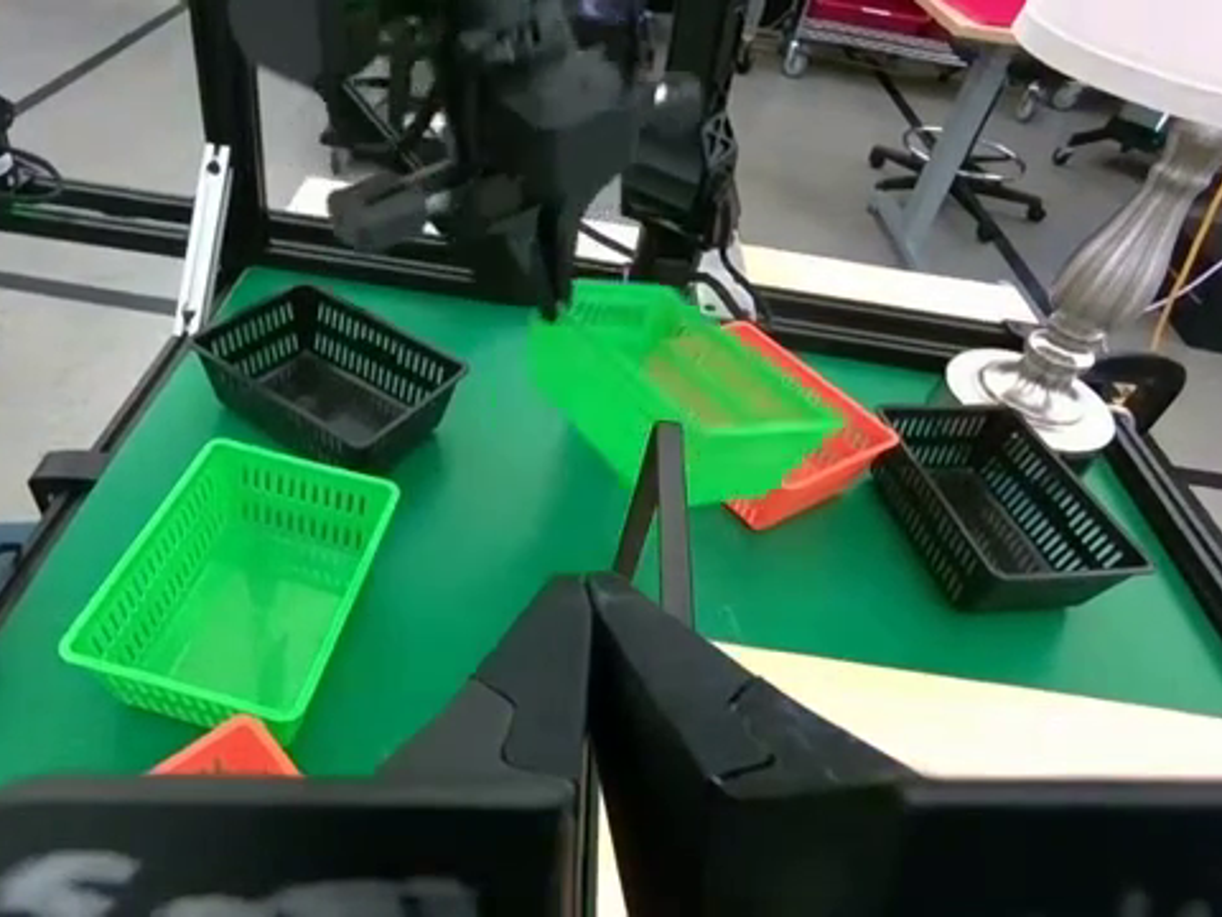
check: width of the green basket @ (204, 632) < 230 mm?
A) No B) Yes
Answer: B)
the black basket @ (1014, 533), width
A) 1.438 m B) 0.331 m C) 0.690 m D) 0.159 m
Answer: D)
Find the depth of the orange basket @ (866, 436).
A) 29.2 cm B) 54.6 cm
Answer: B)
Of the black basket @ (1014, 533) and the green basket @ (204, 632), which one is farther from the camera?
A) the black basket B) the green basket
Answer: A)
